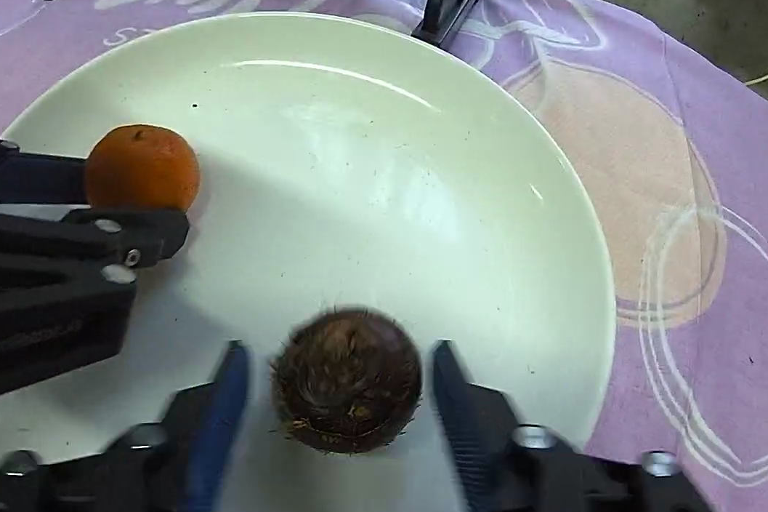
[request] will need to grip the brown hairy fruit, how wide is it
In cm, please. Use a full sentence.
[reply] The true width of the brown hairy fruit is 4.0 centimetres.
[request] Please tell me the depth of the brown hairy fruit as seen from the camera. In cm, please. Use a full sentence.
[reply] The camera's distance to the brown hairy fruit comes out to 10.7 centimetres.
